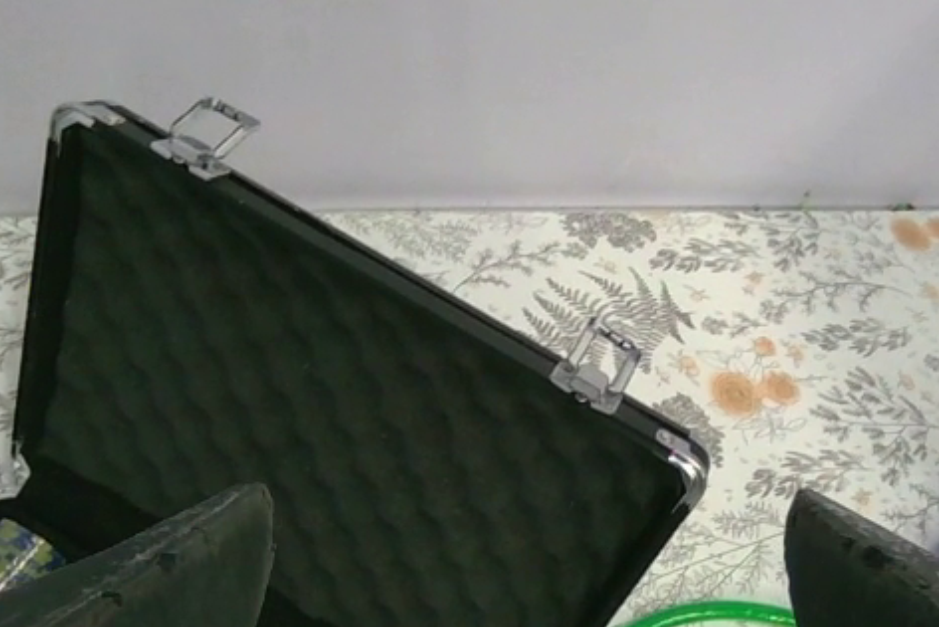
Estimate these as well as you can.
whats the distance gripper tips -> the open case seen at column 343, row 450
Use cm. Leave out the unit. 25.0
